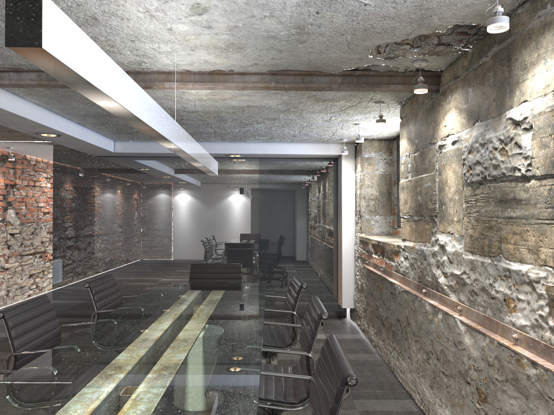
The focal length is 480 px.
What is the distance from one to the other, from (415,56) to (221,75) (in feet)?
3.69

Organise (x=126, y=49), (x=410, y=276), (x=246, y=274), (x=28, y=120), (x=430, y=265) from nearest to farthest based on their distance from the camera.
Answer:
(x=126, y=49) → (x=430, y=265) → (x=410, y=276) → (x=28, y=120) → (x=246, y=274)

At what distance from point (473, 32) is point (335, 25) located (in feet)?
2.20

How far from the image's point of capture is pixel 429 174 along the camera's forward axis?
3.03 metres

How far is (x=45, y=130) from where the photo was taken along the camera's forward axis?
4.17 meters

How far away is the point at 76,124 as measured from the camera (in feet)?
14.9

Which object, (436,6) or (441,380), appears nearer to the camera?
(436,6)

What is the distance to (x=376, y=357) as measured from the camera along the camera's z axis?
4350 mm

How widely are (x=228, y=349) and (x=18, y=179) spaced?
4.17 m

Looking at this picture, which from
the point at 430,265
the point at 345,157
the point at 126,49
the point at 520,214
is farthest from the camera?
the point at 345,157

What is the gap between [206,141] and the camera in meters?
5.63

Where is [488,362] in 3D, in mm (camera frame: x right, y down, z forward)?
(961, 705, 2182)

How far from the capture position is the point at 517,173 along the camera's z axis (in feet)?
6.32

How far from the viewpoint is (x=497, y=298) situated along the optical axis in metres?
2.09

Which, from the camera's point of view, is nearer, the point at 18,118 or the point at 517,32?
the point at 517,32

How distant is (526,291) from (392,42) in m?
1.31

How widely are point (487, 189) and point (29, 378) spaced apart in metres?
2.04

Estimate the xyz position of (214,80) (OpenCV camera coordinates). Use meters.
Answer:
(-0.38, -0.77, 2.89)

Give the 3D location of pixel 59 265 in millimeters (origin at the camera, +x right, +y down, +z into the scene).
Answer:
(-2741, 732, 6039)

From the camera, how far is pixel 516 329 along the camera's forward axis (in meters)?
1.90

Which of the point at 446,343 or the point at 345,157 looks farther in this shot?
the point at 345,157

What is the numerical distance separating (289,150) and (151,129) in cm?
388

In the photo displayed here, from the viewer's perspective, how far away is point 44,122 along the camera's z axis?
392 cm
